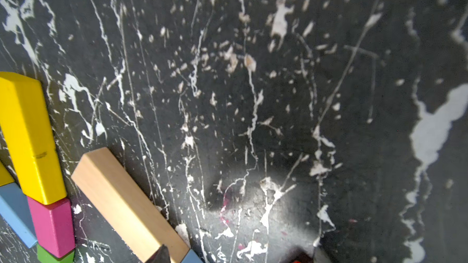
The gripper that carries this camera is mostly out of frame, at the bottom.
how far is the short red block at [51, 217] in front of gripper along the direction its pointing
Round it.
~5 centimeters

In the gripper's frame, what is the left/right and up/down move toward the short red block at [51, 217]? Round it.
left: 16 centimeters / down: 2 centimeters

